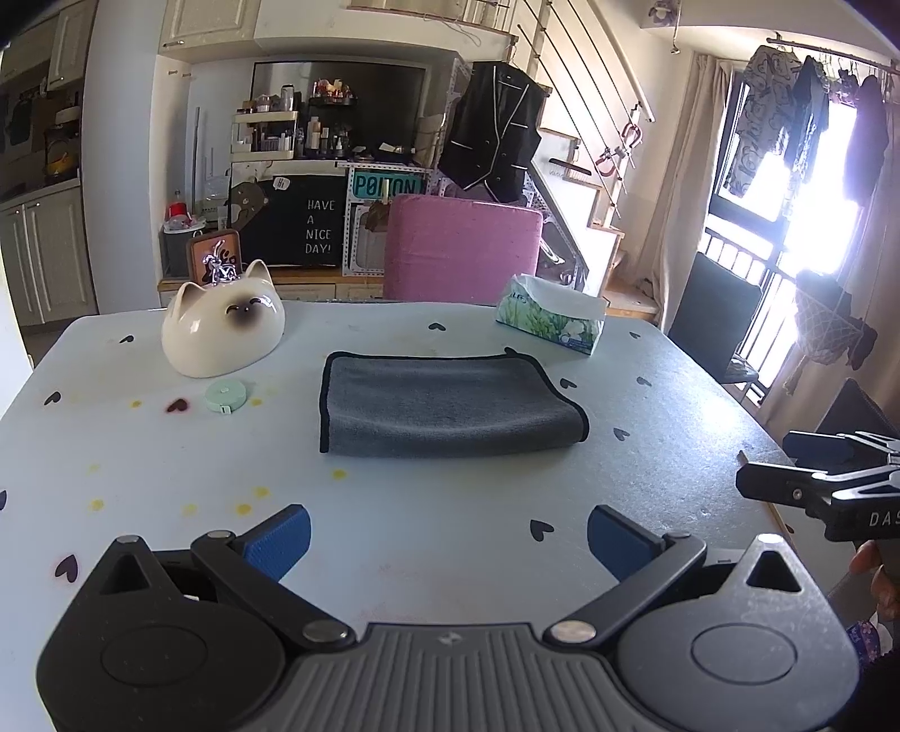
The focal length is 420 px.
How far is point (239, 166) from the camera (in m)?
1.608
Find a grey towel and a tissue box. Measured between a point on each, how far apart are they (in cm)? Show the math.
Grey towel: at (444, 402), depth ≈ 49.5 cm
Tissue box: at (554, 316), depth ≈ 65.7 cm
Offset across the image ≈ 22.8 cm
Depth offset = 65.7 − 49.5 = 16.2 cm
Total distance = √(offset across the image² + depth offset²) = √(22.8² + 16.2²) = 28.0 cm
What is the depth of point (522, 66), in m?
1.520
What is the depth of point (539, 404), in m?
0.511
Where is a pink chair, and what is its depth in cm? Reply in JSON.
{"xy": [460, 248], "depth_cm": 183.2}
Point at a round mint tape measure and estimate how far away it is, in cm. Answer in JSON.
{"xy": [228, 396], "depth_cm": 43.5}
